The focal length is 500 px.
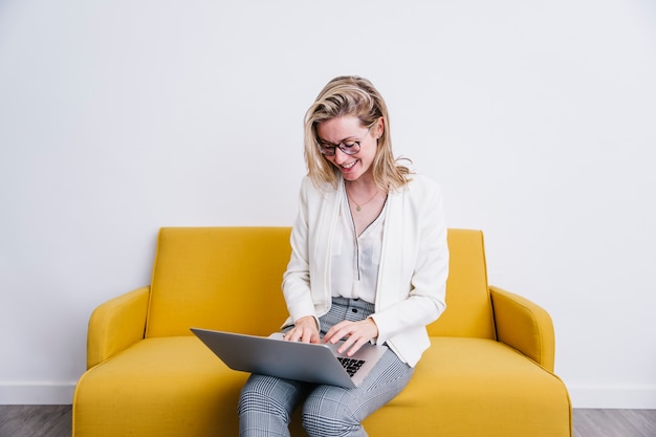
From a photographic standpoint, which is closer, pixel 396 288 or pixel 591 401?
pixel 396 288

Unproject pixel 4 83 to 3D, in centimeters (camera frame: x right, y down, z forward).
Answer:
(-140, -59, 217)

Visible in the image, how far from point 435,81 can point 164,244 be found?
1.35 metres

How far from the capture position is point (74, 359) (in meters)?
2.24

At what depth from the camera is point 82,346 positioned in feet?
7.34

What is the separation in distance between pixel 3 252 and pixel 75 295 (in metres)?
0.36

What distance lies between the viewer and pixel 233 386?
4.83 feet

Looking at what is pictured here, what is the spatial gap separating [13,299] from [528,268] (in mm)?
2284

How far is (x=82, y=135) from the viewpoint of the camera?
7.13 ft

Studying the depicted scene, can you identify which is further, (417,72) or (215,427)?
(417,72)

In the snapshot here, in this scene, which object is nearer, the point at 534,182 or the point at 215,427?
the point at 215,427

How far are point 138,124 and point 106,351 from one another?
1.00 m

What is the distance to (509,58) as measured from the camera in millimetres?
2158

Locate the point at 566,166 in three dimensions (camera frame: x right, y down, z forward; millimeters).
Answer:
(1043, -229, 2189)

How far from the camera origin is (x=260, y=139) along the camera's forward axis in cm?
217

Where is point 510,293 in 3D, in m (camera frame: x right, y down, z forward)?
(0.70, 0.29, 1.93)

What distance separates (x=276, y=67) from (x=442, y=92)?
2.39 feet

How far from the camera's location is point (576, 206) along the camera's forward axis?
220 cm

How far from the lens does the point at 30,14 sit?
215cm

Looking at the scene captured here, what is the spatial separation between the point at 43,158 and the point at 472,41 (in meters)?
1.93

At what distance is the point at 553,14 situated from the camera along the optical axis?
2150 mm
